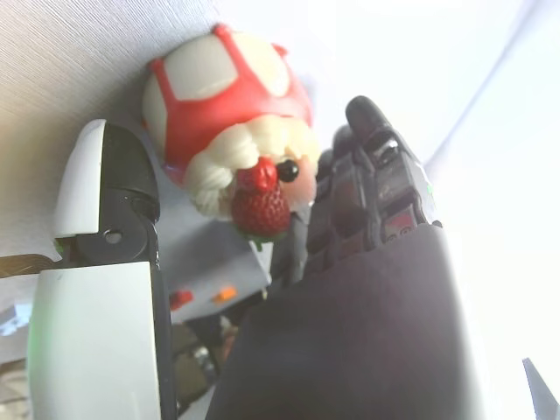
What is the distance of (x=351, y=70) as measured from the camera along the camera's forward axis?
169 millimetres

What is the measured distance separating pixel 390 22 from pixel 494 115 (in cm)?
20.7

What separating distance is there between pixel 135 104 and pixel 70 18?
3.7 cm

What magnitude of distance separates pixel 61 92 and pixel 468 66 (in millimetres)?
270

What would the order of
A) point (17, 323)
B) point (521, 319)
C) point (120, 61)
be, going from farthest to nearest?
point (521, 319)
point (17, 323)
point (120, 61)

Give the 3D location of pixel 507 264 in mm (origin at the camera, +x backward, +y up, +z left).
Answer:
(-423, -61, -306)

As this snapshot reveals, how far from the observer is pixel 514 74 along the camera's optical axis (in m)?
0.250

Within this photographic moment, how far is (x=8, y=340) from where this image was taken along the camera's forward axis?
10.90 inches

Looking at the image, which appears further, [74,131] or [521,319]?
[521,319]

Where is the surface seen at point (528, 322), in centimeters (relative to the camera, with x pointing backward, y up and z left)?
(-45.0, -15.7, -36.3)

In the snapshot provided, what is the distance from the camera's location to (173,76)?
10.2cm

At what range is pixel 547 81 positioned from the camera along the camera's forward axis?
0.772 ft

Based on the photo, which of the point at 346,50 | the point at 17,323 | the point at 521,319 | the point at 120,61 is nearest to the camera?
the point at 120,61

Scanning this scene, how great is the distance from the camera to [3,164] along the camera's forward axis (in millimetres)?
109

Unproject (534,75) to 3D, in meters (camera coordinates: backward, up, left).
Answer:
(-0.239, 0.125, -0.199)

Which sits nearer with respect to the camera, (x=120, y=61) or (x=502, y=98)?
(x=120, y=61)

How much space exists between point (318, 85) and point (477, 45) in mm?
140

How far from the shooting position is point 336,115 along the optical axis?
0.656 feet

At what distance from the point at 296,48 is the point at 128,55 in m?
0.073

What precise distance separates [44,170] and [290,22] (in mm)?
123

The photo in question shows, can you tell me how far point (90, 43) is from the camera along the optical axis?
9.1cm

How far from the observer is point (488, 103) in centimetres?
28.8
